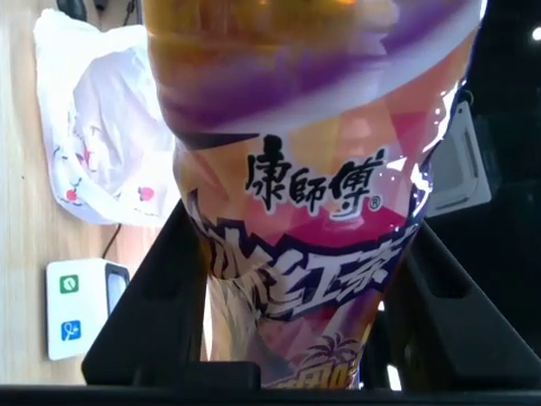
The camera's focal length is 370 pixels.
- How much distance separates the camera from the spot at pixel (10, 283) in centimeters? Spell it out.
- Thirty-four centimetres
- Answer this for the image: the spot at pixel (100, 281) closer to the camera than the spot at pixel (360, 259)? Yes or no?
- No
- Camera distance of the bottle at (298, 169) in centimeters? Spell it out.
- Seven centimetres
